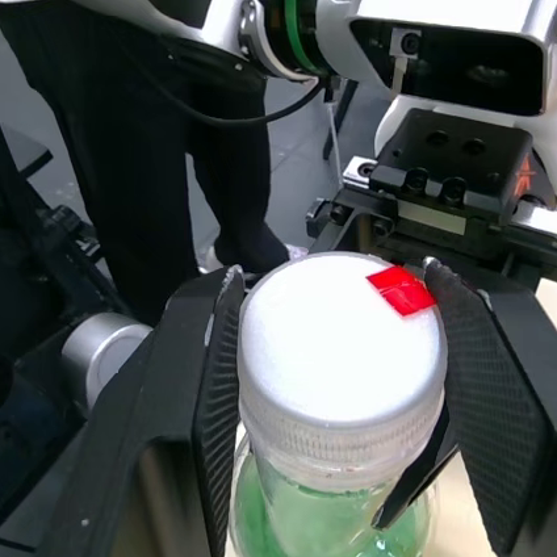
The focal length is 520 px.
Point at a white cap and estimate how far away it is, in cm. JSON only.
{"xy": [343, 372], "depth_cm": 8.3}
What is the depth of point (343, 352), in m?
0.086
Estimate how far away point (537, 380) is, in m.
0.062
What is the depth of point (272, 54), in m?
0.277
